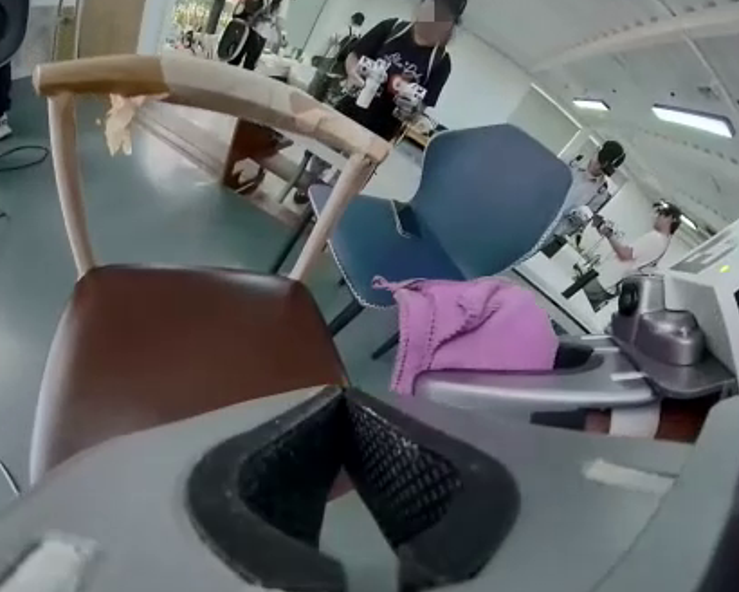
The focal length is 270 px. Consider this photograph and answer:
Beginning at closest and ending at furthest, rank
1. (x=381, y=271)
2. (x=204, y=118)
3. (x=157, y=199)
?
(x=381, y=271) → (x=157, y=199) → (x=204, y=118)

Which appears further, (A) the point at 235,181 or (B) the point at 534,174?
(A) the point at 235,181

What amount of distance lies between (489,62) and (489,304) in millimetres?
5930

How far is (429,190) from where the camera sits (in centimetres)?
79.0

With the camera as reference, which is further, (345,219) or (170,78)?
(345,219)

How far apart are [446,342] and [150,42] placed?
3.318 m

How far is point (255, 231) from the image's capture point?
104.1 centimetres

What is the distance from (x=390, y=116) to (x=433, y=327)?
1.259 m

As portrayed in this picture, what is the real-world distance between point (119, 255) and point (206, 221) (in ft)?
1.192

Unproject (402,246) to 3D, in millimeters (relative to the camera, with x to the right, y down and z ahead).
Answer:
(86, -124, 681)

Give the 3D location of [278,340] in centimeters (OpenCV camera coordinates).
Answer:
(-12.7, 6.4, 37.1)

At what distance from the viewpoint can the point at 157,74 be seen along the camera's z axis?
0.535 feet

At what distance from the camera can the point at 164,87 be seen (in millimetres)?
177

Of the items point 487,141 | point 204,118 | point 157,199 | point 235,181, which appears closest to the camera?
point 487,141

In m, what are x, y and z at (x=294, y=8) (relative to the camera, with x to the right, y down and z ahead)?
(-1.039, -4.397, 2.715)

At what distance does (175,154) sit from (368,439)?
60.88 inches

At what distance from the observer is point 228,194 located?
1082mm

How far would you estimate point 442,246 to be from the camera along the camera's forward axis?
30.56 inches

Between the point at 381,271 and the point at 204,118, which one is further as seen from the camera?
the point at 204,118

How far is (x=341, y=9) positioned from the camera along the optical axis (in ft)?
10.444

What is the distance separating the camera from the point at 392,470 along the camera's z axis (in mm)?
81

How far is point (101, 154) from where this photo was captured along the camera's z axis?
0.774 m

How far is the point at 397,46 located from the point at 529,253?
3.555ft
